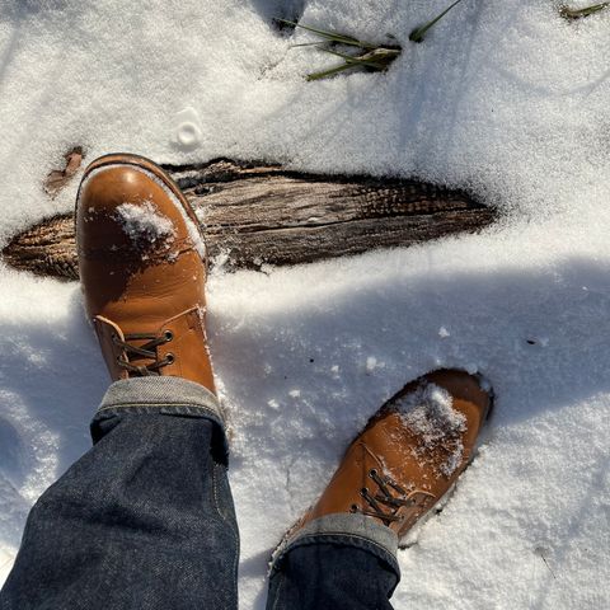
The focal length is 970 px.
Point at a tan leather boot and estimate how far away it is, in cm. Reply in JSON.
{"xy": [142, 271], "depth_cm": 85.8}
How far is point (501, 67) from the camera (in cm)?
84.0
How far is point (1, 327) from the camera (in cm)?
86.1
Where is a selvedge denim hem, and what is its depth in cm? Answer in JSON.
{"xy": [343, 535], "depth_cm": 84.7}
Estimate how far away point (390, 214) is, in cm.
85.4
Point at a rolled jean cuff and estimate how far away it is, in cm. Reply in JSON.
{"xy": [158, 402], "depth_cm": 81.5}
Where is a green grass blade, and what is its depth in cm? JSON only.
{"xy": [331, 34], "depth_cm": 85.1}
